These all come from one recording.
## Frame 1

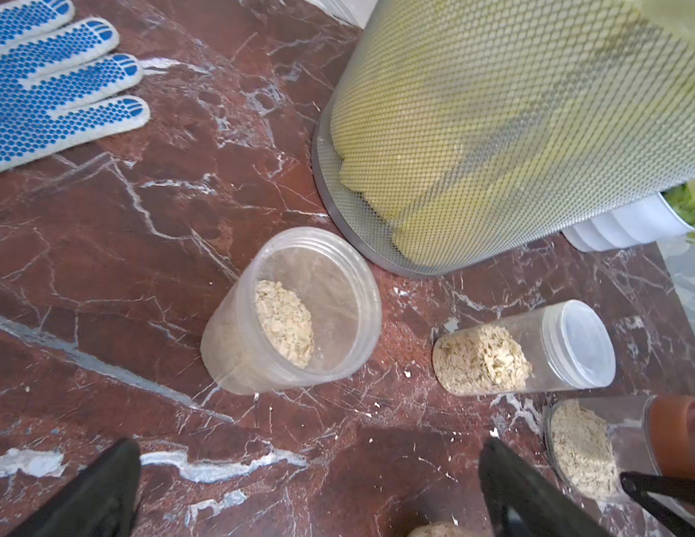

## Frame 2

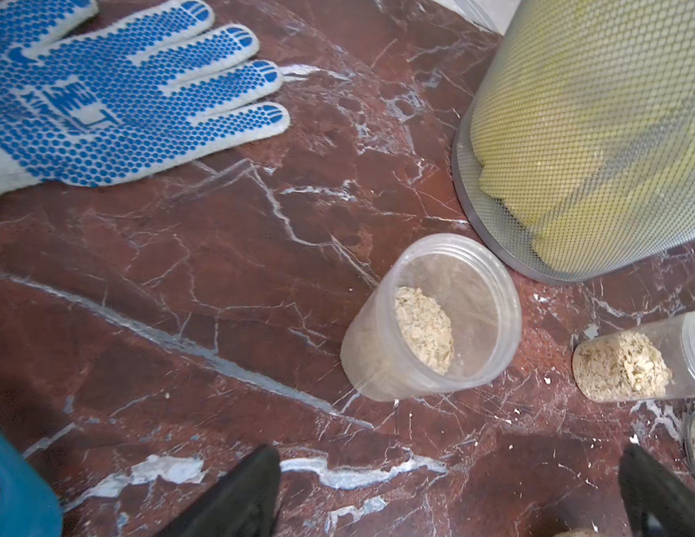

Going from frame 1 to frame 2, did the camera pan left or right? Left
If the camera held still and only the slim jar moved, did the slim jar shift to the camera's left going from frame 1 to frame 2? No
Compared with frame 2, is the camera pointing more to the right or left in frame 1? Right
